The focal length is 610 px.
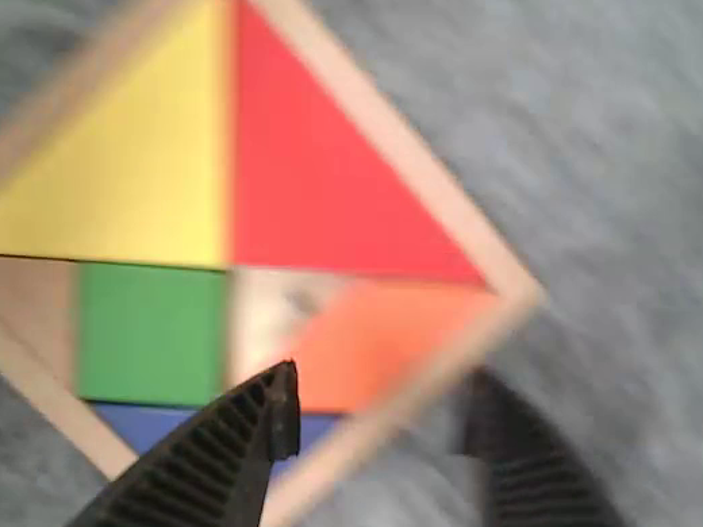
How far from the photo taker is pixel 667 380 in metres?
0.18

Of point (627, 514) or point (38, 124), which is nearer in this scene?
point (38, 124)

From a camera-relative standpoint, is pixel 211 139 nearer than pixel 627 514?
Yes

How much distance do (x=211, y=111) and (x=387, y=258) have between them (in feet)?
0.19

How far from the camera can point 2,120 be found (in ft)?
0.51

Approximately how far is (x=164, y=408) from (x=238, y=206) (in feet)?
0.19

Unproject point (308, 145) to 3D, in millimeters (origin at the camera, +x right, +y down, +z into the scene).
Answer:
(-11, -30, 158)

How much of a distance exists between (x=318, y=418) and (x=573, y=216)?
9.1 centimetres

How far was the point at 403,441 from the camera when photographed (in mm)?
174

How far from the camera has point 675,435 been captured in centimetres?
18.1

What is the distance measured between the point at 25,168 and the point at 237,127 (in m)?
0.05

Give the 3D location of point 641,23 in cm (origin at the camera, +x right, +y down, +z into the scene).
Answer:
(8.0, -6.6, 17.1)

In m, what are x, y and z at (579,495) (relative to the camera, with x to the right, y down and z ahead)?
(0.034, 0.035, 0.091)

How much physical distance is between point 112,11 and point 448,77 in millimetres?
88

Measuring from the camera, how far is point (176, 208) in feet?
0.51

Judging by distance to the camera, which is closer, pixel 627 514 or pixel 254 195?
pixel 254 195

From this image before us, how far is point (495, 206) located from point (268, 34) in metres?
0.07

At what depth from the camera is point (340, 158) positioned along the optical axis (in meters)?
0.16

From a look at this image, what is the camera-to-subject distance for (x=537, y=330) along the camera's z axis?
6.87 inches

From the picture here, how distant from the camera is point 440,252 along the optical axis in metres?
0.17

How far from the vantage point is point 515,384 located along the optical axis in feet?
0.57
